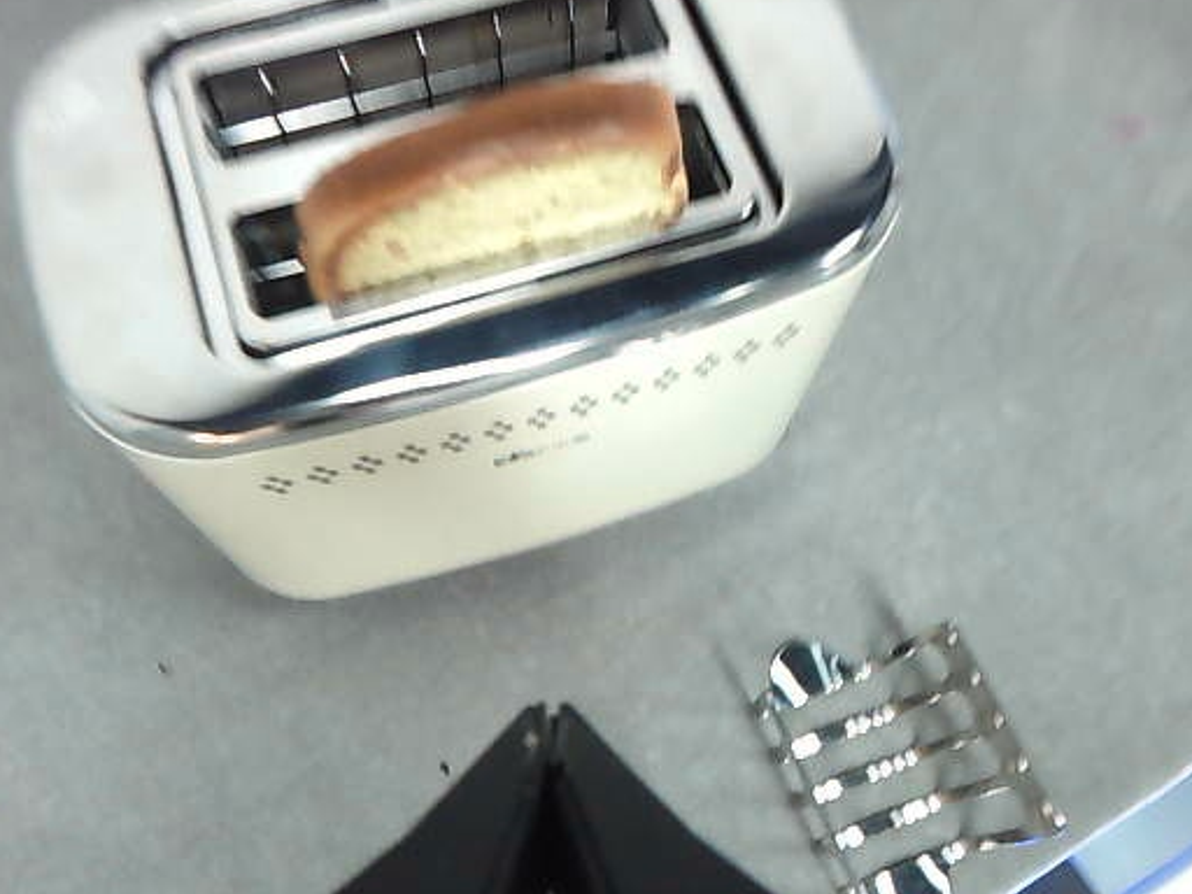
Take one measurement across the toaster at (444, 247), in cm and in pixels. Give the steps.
True size ≈ 24.1 cm
Endpoints: (49, 346), (893, 135)
Size in the image = √((893 − 49)² + (346 − 135)²) = 870 px
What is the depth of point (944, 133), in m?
0.521
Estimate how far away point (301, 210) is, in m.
0.259
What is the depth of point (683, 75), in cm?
30.9
